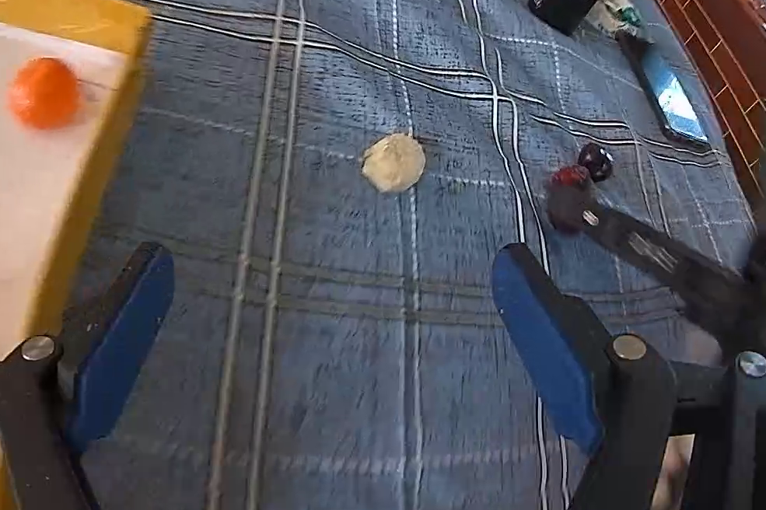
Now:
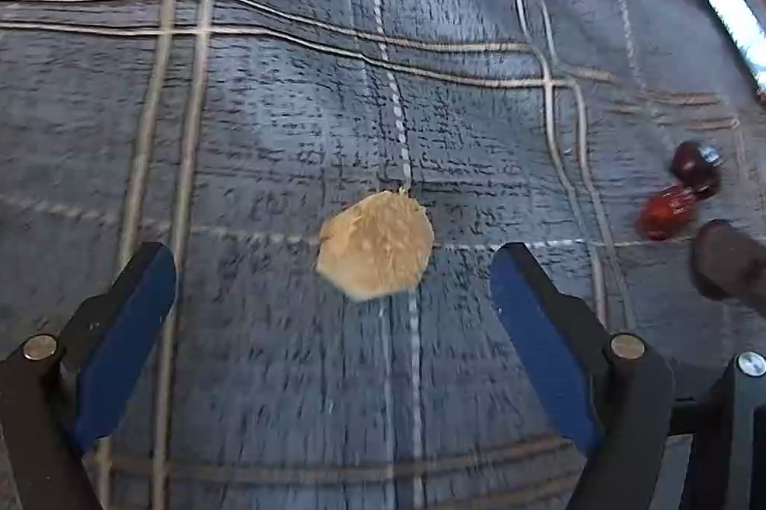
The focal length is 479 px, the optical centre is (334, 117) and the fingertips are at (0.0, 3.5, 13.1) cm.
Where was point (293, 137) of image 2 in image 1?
[350, 106]
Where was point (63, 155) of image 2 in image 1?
[219, 98]
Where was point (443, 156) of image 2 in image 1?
[430, 126]
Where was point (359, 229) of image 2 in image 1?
[387, 150]
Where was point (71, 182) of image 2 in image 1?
[226, 113]
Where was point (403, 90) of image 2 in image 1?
[409, 90]
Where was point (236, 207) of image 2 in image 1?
[320, 136]
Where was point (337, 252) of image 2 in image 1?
[375, 160]
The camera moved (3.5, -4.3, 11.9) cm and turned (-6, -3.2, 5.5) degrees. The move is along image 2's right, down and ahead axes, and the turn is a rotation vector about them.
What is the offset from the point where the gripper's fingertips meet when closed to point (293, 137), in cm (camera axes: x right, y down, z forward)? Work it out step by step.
Same point in image 1: (350, 106)
Lens distortion: small
Without the rotation = (350, 106) rotated by (6, 3.2, -5.5) degrees = (374, 53)
Shift in y = 53 - 137 = -84 px
Pixels from centre = 53 - 117 = -64 px
Depth = (focal length × move down - pixels from centre × move ahead) / shift = (479 × (-4.3) - (-64) × 11.9) / (-84) = (-2059.7 - (-761.6)) / (-84) = -1298.1 / (-84) = 15.5 cm
Right of the camera = (x - centre x) × depth / focal length = (293 - 334) × 15.5 / 479 = -1.3 cm
Down from the camera = (y - centre y) × depth / focal length = (137 - 117) × 15.5 / 479 = 0.6 cm
From the fingertips = (right, down, depth) - fingertips = (-1.3, 0.6, 15.5) - (0.0, 3.5, 13.1) = (-1.3, -2.9, 2.4) cm
Between the fingers? no
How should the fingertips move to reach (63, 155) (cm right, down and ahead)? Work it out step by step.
Same point in image 1: (219, 98)
Lens distortion: too large to triangulate
Estimated depth ≈ 13.1 cm
Right of the camera ≈ -8.4 cm
Down from the camera ≈ 1.2 cm
From the fingertips = (right, down, depth) - fingertips = (-8.4, 1.2, 13.1) - (0.0, 3.5, 13.1) = (-8.4, -2.3, 0.0) cm
Between the fingers? no
